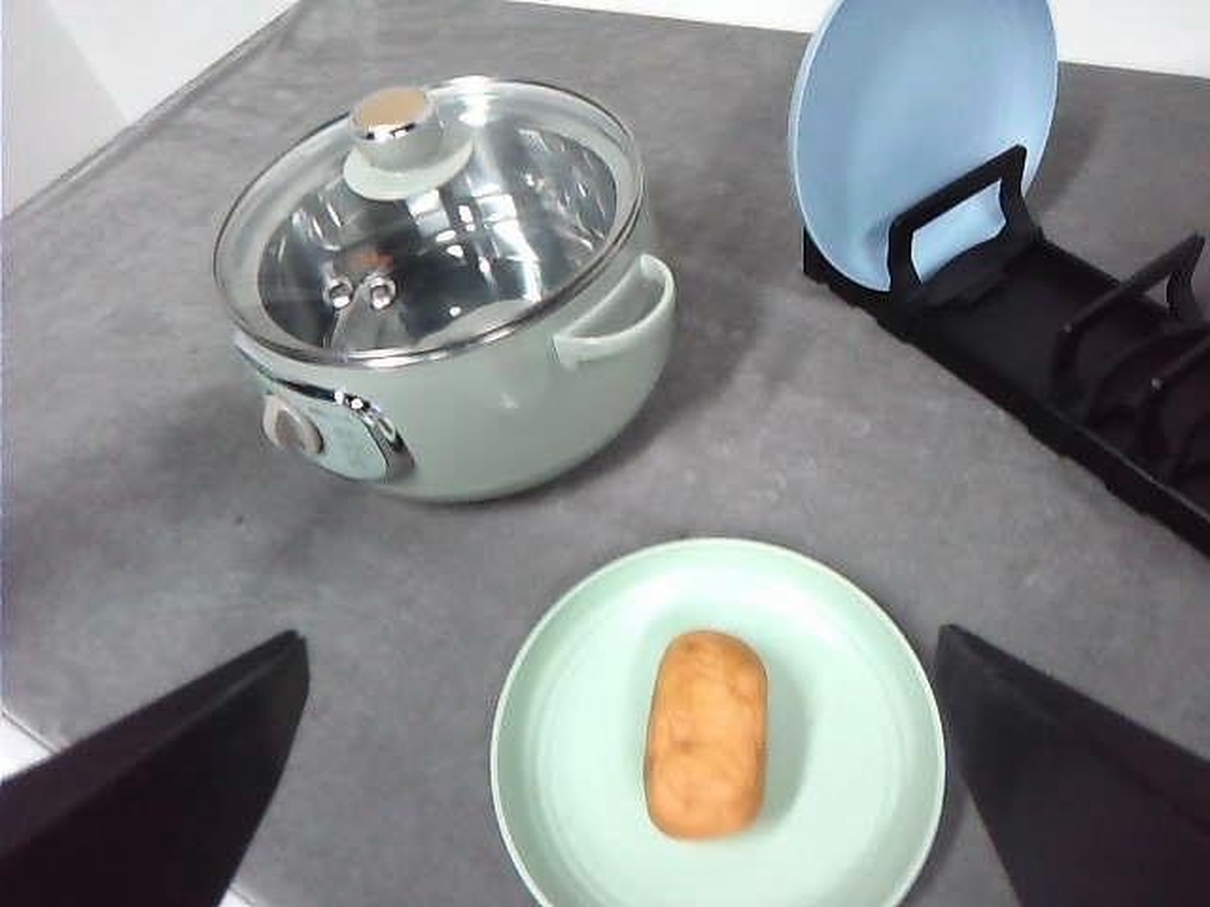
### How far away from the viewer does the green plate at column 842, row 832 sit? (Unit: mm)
That's 368 millimeters.

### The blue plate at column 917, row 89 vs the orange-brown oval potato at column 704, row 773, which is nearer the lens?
The closer one is the orange-brown oval potato.

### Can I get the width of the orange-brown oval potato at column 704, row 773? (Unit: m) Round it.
The orange-brown oval potato at column 704, row 773: about 0.05 meters.

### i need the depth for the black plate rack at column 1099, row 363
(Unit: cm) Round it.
Maybe 49 centimeters.

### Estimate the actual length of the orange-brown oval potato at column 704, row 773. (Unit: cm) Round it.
Around 8 centimeters long.

